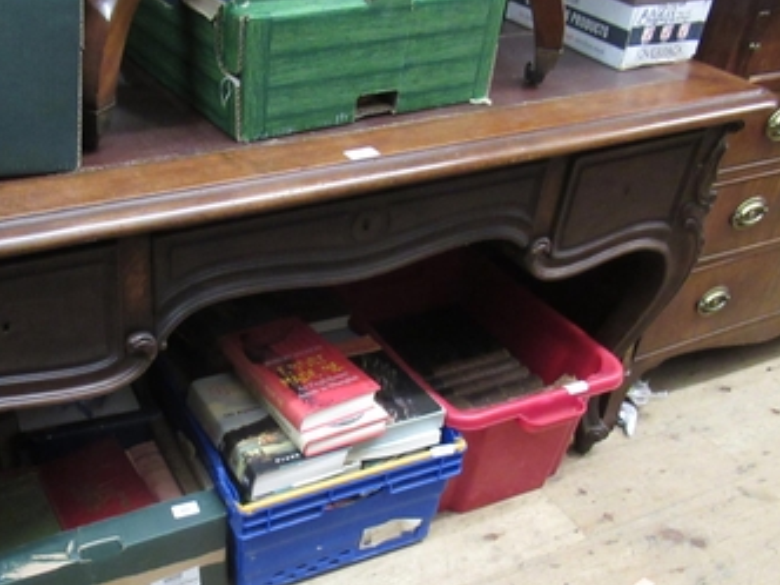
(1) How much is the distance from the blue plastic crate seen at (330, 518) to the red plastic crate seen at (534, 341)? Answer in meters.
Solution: ~0.539 m.
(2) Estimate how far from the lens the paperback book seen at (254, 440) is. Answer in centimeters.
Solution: ~180.8 cm.
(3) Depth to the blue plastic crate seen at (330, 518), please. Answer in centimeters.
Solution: ~187.8 cm.
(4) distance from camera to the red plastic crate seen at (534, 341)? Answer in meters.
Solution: ~2.166 m.
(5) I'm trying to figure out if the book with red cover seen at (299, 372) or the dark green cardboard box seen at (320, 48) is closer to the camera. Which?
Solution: The dark green cardboard box.
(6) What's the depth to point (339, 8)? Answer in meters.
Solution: ~1.520 m.
